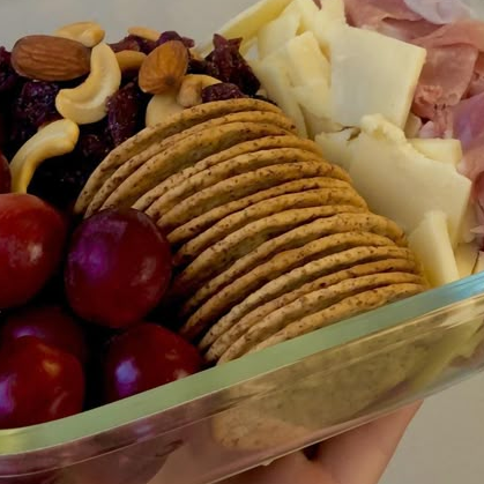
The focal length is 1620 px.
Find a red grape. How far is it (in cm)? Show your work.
Pixel: (117, 268)
Endpoints: (98, 324), (136, 211)
Apparent span = sqrt((136 - 98)**2 + (324 - 211)**2) = 119 px
Physical span ~ 2.5 cm
Distance = focal length * physical span / apparent span = 1620 * 2.5 / 119 = 34.0 cm
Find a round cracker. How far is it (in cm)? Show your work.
Pixel: (274, 239)
Endpoints: (177, 276), (387, 218)
Apparent span = sqrt((387 - 177)**2 + (276 - 218)**2) = 218 px
Physical span ~ 4.7 cm
Distance = focal length * physical span / apparent span = 1620 * 4.7 / 218 = 34.9 cm
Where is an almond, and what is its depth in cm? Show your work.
Pixel: (50, 58)
Endpoints: (12, 54), (89, 61)
Apparent span = sqrt((89 - 12)**2 + (61 - 54)**2) = 77 px
Physical span ~ 1.9 cm
Distance = focal length * physical span / apparent span = 1620 * 1.9 / 77 = 40.0 cm
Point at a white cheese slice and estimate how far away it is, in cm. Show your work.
Pixel: (406, 178)
Endpoints: (354, 140), (463, 221)
Apparent span = sqrt((463 - 354)**2 + (221 - 140)**2) = 136 px
Physical span ~ 3.2 cm
Distance = focal length * physical span / apparent span = 1620 * 3.2 / 136 = 38.1 cm
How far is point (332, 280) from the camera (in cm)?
34.3
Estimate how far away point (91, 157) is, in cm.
37.9
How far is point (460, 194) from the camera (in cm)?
37.5
